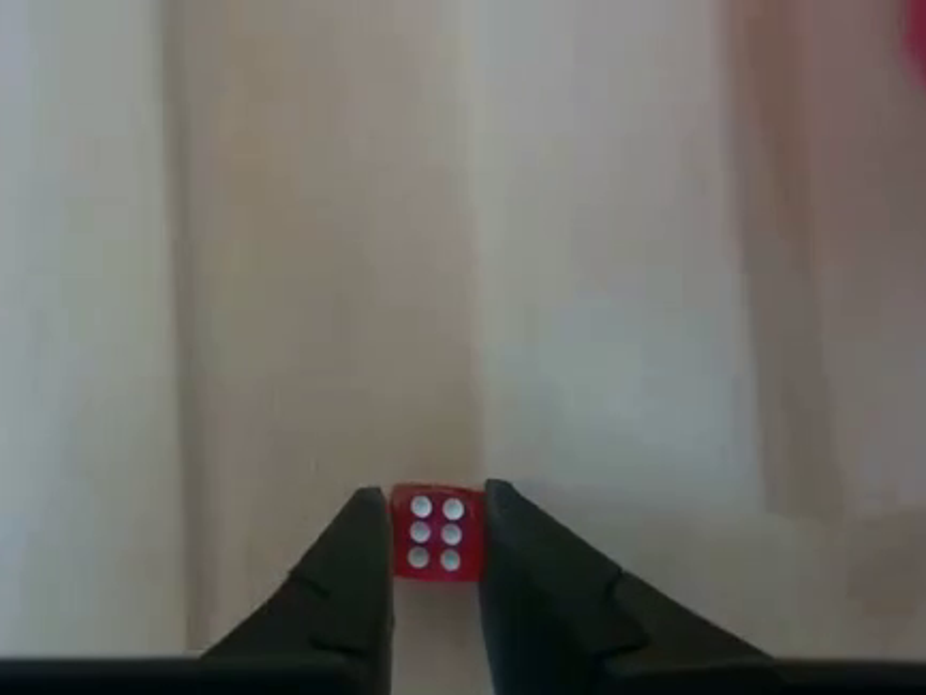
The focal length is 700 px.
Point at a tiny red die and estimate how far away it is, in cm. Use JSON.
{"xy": [437, 512], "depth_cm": 10.1}
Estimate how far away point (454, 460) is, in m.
0.114
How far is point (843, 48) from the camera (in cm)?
11.7
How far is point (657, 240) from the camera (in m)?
0.116
